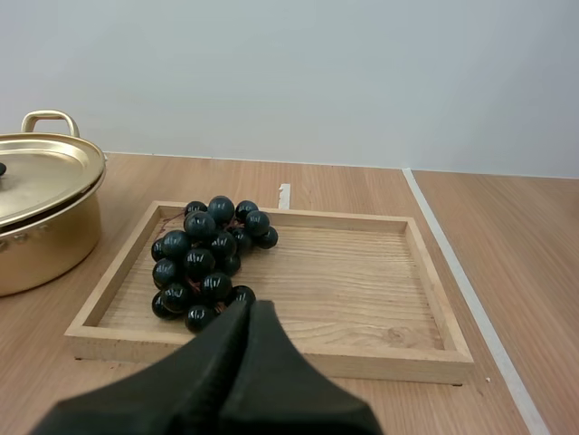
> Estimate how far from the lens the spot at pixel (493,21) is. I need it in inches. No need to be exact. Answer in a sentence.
In camera coordinates, the spot at pixel (493,21) has a depth of 15 inches.
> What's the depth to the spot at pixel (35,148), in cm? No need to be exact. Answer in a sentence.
The camera sees the spot at pixel (35,148) at a depth of 34 centimetres.
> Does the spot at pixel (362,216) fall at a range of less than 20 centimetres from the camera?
No
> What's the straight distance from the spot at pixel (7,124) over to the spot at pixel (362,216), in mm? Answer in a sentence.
As the crow flies, the spot at pixel (7,124) to the spot at pixel (362,216) is 483 millimetres.
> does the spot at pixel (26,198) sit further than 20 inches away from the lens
No
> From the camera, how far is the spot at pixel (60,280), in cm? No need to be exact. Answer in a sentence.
In camera coordinates, the spot at pixel (60,280) has a depth of 29 centimetres.
